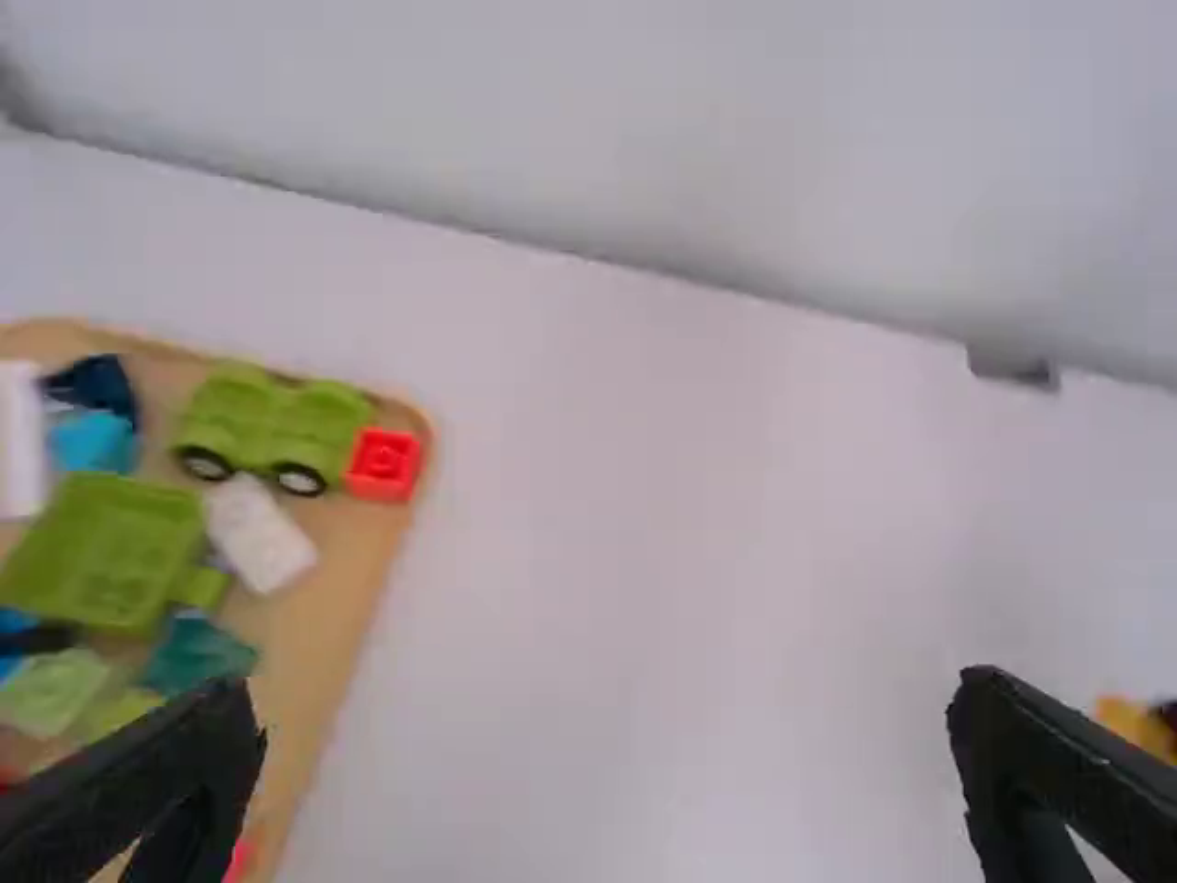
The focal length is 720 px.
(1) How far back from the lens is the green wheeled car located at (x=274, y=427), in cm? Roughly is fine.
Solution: ~38 centimeters
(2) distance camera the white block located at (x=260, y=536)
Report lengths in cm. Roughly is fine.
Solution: ~35 centimeters
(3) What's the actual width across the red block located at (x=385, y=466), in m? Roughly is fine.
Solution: ~0.04 meters
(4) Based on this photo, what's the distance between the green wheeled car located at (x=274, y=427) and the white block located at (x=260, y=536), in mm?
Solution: ~59 millimeters
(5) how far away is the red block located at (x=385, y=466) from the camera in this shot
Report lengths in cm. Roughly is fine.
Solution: ~37 centimeters
